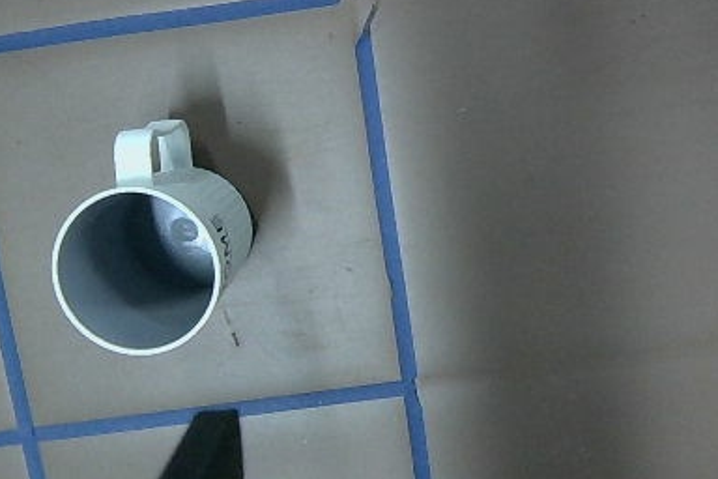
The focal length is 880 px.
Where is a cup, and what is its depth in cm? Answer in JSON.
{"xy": [146, 255], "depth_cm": 51.8}
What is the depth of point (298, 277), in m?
0.522
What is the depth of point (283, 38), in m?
0.499
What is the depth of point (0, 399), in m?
0.535
